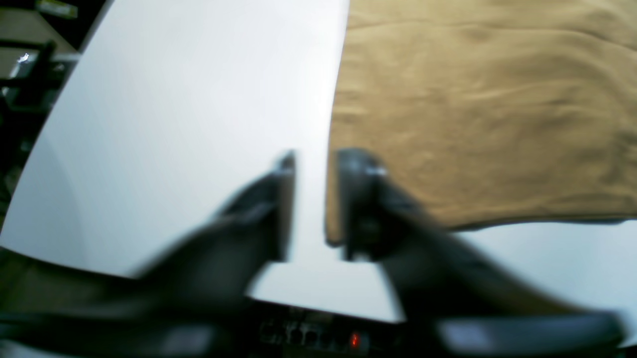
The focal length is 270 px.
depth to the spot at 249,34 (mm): 278
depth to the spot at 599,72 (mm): 216
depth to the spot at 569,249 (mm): 174
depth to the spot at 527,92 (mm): 217
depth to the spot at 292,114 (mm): 235
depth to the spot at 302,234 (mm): 197
